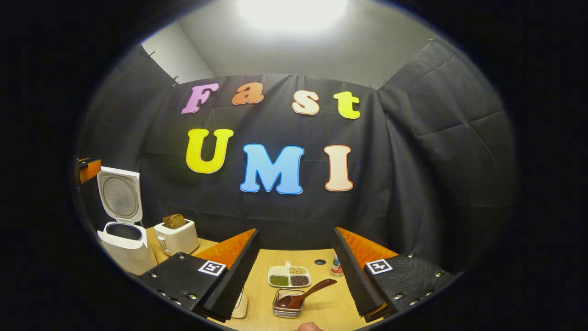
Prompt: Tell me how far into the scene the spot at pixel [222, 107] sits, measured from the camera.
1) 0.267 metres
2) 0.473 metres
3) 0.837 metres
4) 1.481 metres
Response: 3)

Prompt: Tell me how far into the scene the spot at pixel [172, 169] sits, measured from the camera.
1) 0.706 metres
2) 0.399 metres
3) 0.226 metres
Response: 1)

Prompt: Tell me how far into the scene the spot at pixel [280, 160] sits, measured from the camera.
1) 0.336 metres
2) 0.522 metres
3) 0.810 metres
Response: 3)

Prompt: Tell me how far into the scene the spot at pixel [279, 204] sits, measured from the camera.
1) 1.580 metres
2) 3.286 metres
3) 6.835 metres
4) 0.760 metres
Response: 4)

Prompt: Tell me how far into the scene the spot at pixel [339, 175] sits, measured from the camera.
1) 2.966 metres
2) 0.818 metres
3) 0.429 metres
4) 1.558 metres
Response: 2)

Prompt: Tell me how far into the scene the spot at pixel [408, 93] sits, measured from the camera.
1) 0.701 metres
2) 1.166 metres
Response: 1)

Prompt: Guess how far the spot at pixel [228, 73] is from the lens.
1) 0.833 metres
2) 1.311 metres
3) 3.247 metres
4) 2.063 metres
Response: 4)

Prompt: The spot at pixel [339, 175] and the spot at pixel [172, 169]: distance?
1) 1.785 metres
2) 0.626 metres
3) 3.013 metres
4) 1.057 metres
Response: 4)

